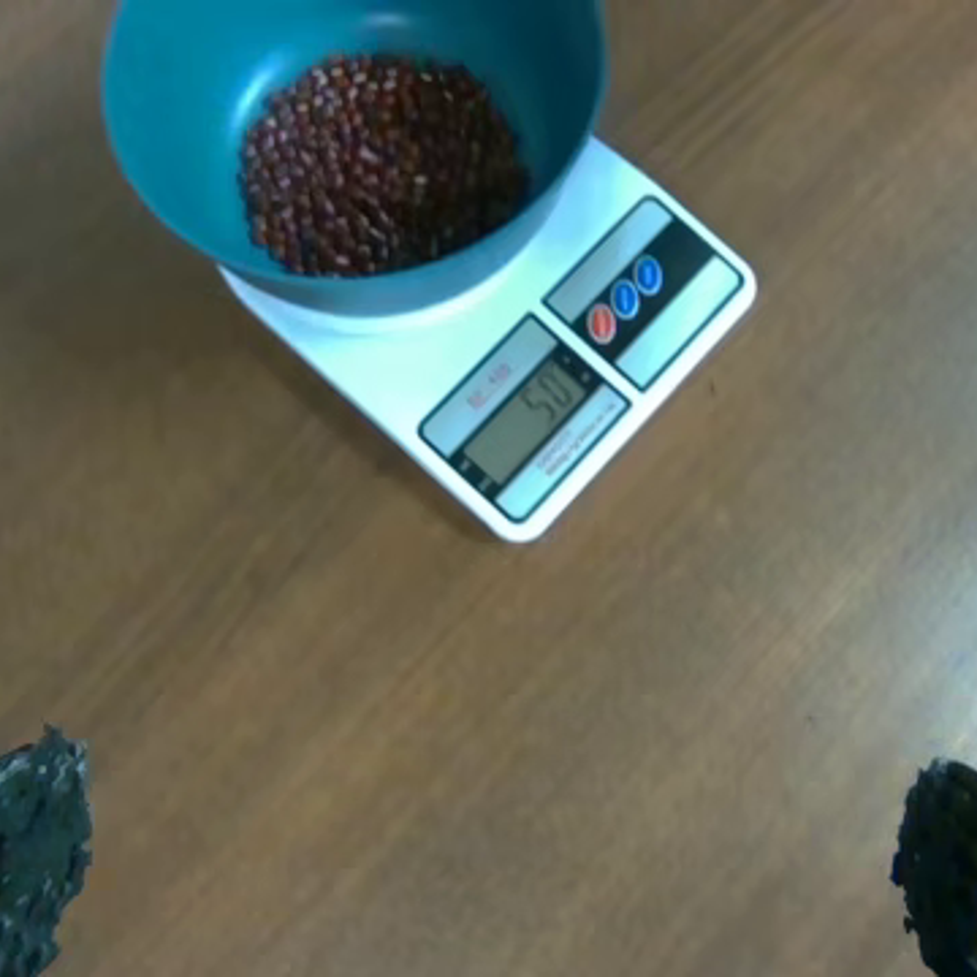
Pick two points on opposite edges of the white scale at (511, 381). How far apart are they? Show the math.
True size: about 15.5 cm
Edges: (369, 419), (615, 152)
Size in pixels = sqrt((615 - 369)^2 + (419 - 152)^2) = 363 px
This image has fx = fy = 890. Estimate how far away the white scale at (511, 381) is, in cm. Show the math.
Depth = focal length * true size / size in pixels = 890 * 15.5 / 363 = 38.0 cm
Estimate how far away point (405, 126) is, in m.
0.35
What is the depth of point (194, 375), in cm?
37.4
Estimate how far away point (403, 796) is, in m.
0.33
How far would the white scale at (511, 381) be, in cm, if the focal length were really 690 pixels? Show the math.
Depth = focal length * true size / size in pixels = 690 * 15.5 / 363 = 29.5 cm
